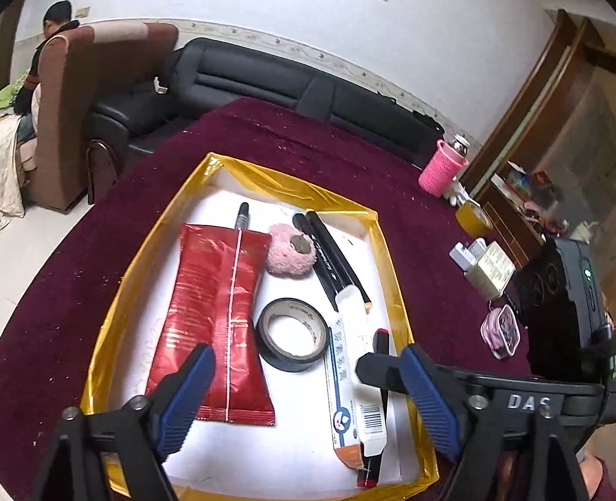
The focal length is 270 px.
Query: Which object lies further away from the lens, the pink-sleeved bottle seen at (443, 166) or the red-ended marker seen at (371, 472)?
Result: pink-sleeved bottle
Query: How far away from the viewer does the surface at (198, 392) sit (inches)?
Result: 3.5
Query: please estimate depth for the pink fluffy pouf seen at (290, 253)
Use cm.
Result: 24.7
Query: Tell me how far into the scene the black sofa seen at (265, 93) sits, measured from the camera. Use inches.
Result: 52.1
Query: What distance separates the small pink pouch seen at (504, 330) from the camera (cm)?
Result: 31.6
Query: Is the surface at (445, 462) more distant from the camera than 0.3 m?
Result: No.
